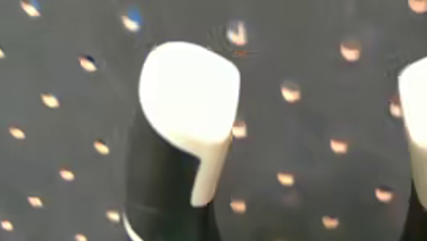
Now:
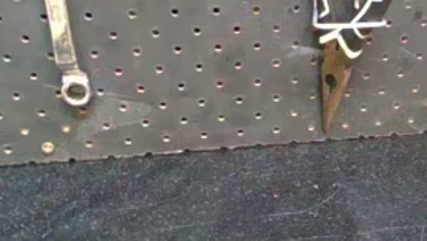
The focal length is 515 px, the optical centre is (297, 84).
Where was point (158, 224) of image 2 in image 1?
out of view
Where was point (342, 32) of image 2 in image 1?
out of view
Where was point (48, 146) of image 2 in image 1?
out of view
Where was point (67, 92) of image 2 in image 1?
out of view
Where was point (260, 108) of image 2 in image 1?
out of view
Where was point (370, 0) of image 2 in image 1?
out of view
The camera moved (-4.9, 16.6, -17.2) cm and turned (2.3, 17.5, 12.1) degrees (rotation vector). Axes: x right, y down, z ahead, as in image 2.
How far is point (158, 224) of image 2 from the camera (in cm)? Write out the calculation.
Match in image 1: out of view, so can't triangulate
Estimated depth ~ 30.7 cm
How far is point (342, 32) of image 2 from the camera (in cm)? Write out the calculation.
Match in image 1: out of view, so can't triangulate
Estimated depth ~ 32.1 cm
